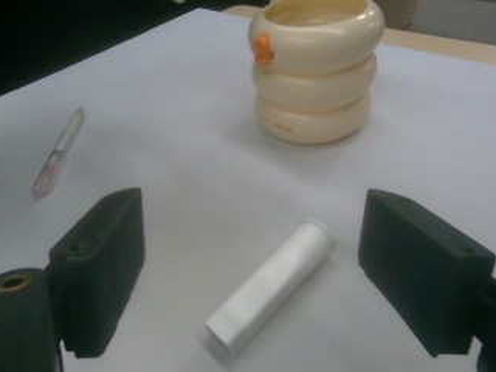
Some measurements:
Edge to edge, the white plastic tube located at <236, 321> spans 2.1 cm.
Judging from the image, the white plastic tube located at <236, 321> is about 8.7 cm long.
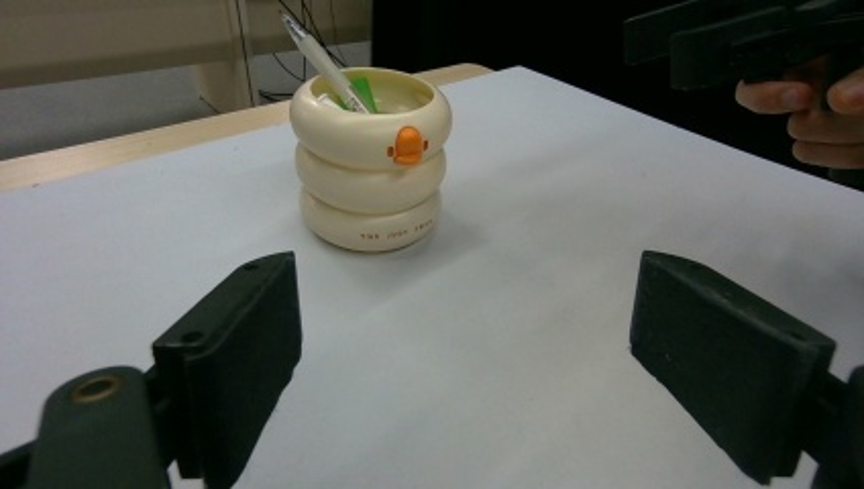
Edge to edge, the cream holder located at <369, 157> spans 9.4 cm.
